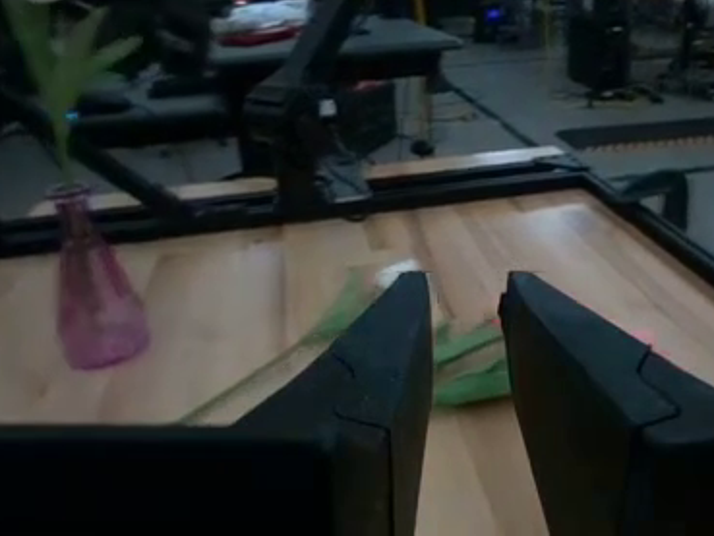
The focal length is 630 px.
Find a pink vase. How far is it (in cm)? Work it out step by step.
Position in the image: (103, 326)
Edges: (66, 184), (112, 364)
Size in the image = √((112 - 66)² + (364 - 184)²) = 186 px
Physical size ≈ 14.8 cm
Distance from the camera = focal length × physical size / size in the image = 630 × 14.8 / 186 = 50.1 cm
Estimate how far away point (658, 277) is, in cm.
59.0
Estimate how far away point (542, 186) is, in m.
0.801
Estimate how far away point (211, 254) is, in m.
0.679
